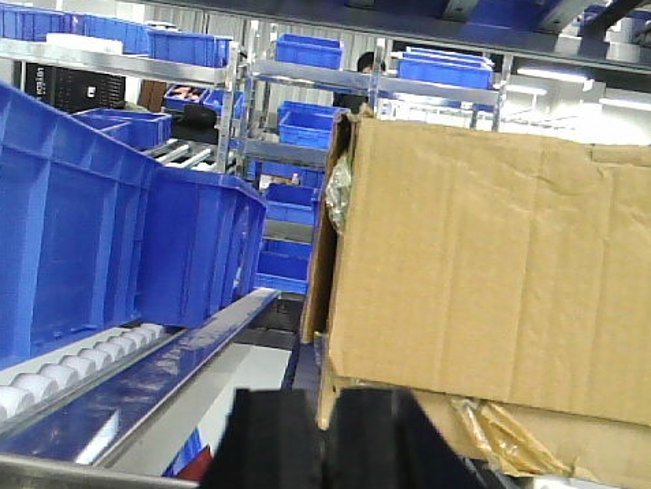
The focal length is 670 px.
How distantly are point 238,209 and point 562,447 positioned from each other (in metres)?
0.559

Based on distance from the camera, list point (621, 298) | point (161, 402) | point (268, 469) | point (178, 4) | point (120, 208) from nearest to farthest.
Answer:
point (268, 469), point (161, 402), point (621, 298), point (120, 208), point (178, 4)

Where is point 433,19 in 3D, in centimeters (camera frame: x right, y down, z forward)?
(18.2, -38.1, 115.6)

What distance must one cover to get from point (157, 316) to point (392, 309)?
0.421m

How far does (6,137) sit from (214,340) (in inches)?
9.86

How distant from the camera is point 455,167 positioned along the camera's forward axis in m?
0.452

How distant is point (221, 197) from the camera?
2.617 ft

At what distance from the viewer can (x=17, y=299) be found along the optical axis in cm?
46.6

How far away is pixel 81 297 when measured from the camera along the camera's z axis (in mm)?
596

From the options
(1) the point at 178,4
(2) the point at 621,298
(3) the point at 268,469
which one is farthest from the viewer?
(1) the point at 178,4

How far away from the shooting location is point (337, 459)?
3.62 inches

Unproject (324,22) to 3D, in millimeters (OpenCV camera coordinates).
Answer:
(-3, -371, 1137)

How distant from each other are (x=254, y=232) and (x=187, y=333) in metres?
0.498

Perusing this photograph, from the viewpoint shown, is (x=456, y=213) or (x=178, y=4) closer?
(x=456, y=213)

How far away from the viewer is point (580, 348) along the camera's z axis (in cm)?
43.2

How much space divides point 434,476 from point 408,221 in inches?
14.46

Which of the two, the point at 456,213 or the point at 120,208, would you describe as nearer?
the point at 456,213

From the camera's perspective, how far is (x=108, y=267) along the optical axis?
2.075ft

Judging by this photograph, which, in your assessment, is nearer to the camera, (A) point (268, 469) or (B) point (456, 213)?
(A) point (268, 469)

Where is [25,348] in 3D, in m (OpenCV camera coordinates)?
(-0.211, 0.073, 0.477)

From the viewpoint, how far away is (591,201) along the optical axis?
44.1cm

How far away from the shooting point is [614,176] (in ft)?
1.443

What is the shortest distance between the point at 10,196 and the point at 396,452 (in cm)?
40.9
